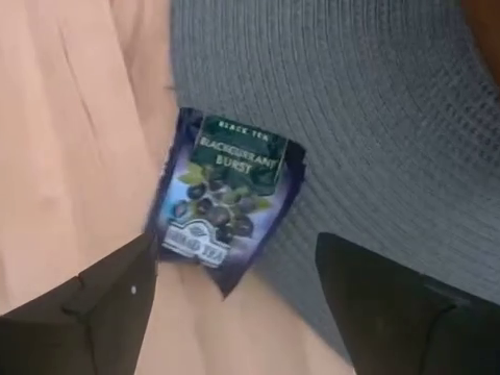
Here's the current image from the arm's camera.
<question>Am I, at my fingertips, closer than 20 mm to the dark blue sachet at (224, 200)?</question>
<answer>No.</answer>
